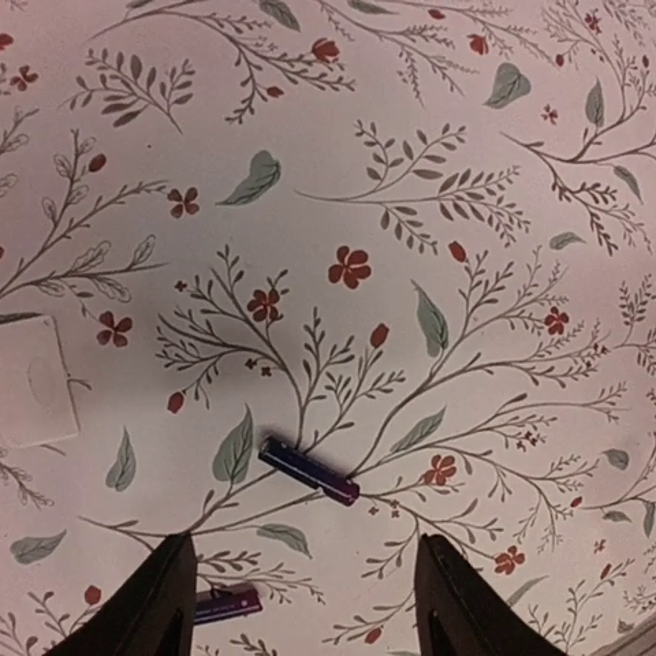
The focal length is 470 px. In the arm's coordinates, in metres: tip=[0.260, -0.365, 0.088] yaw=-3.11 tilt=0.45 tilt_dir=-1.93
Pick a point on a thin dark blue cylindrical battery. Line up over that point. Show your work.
Thin dark blue cylindrical battery: pixel (276, 454)
Where the gripper would land: (268, 457)
Error right in the image ≈ 0.003 m
Error up in the image ≈ 0.001 m
Image right, in the arm's axes = (cos(yaw), sin(yaw)) = (cos(-3.11), sin(-3.11)) = (-1.000, -0.032)
Image up, in the arm's axes = (-sin(yaw), cos(yaw)) = (0.032, -1.000)
Move = error right × image right + error up × image up = 0.003 × (-1.000, -0.032) + 0.001 × (0.032, -1.000) = (-0.003, -0.001) m
New position = tip + move = (0.260, -0.365) + (-0.003, -0.001) = (0.257, -0.366) m
Length of the move = √((-0.003)² + (-0.001)²) = 0.003 m
Lined up to begin with (within 0.02 m)? 0.003 < 0.02, so yes
